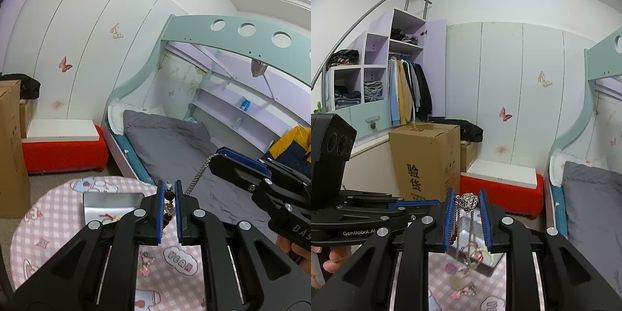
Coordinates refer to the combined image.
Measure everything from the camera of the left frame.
The grey duvet at [175, 148] or the point at [185, 175]: which one is nearer the camera?
=> point at [185, 175]
In terms of distance to the camera, which is greater: the point at [282, 160] or the open metal box at [111, 199]?
=> point at [282, 160]
distance from camera to the point at [178, 104], in cm? Roughly is fine. Just the number.
=> 180
Camera-to-point at [189, 157] range, in cm? Roughly is fine. Just the number.
=> 115
